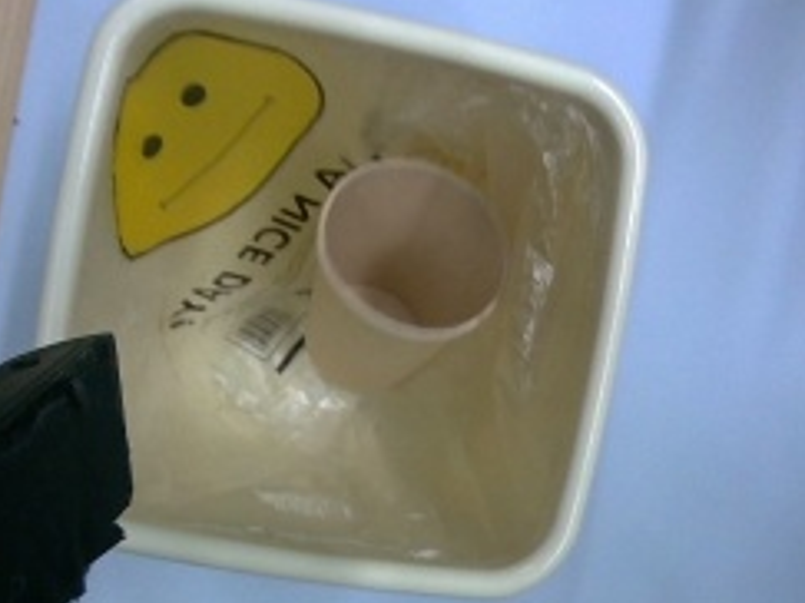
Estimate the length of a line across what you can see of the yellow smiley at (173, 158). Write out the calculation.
Physical size ≈ 7.2 cm
Edges: (118, 223), (269, 47)
Size in the image = √((269 - 118)² + (223 - 47)²) = 232 px
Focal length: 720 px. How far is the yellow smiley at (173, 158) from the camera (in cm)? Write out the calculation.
Depth = focal length × physical size / size in the image = 720 × 7.2 / 232 = 22.3 cm
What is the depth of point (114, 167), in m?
0.207
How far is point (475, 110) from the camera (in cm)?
22.6
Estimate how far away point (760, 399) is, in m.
0.365
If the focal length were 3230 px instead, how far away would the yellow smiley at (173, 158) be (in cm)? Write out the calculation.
Depth = focal length × physical size / size in the image = 3230 × 7.2 / 232 = 100.2 cm
